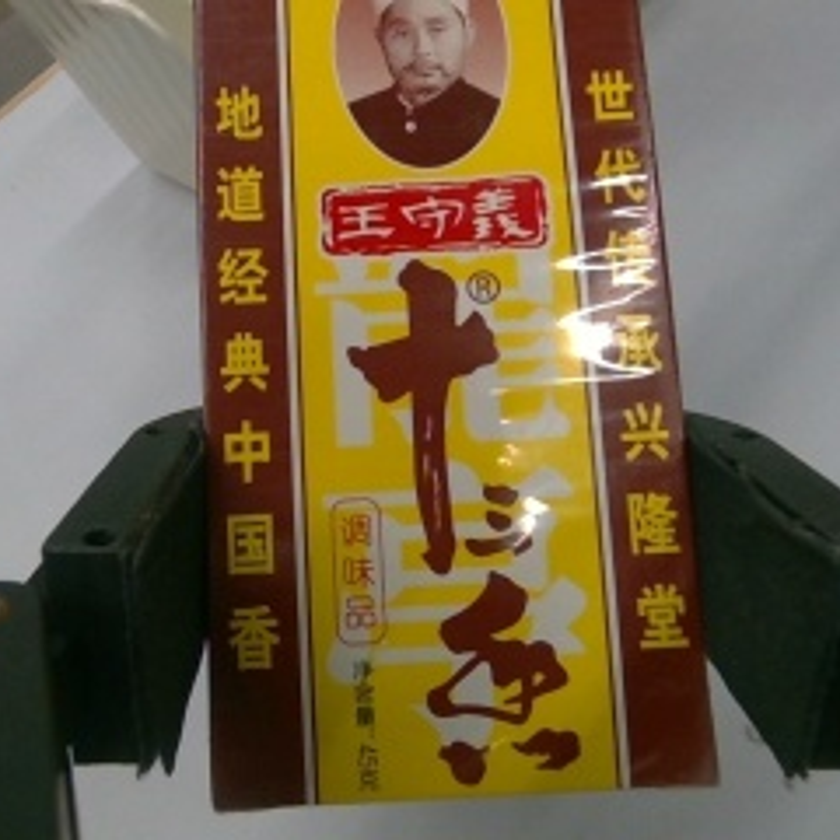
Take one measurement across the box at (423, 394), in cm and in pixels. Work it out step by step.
Physical span: about 5.0 cm
Edge pixels: (207, 405), (675, 383)
Span in pixels = sqrt((675 - 207)^2 + (405 - 383)^2) = 469 px
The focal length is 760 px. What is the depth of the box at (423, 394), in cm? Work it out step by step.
Distance from the camera = focal length * physical span / span in pixels = 760 * 5.0 / 469 = 8.1 cm
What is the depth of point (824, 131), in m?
0.213
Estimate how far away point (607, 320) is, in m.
0.081
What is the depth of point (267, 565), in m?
0.080
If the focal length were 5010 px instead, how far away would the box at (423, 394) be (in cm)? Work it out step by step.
Distance from the camera = focal length * physical span / span in pixels = 5010 * 5.0 / 469 = 53.4 cm
